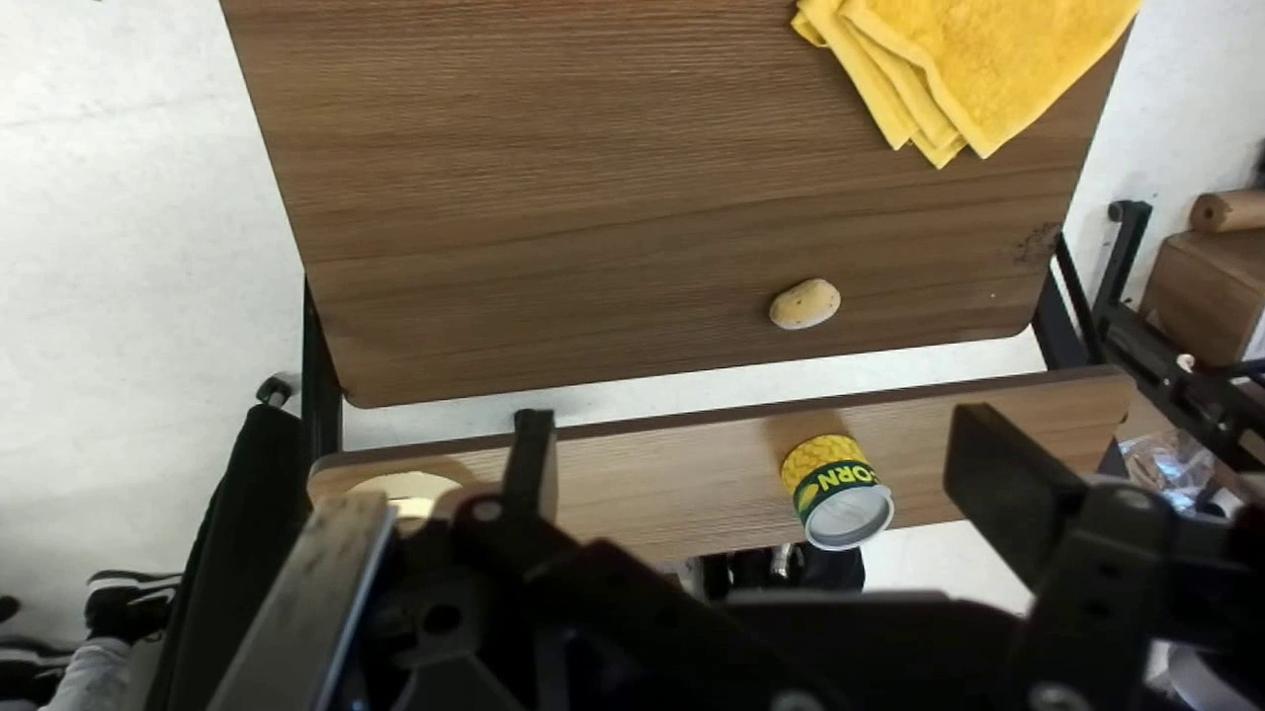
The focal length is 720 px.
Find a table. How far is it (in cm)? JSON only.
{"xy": [593, 197], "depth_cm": 55.7}
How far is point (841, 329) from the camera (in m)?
0.671
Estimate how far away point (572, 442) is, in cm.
57.6
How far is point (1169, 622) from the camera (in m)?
0.114
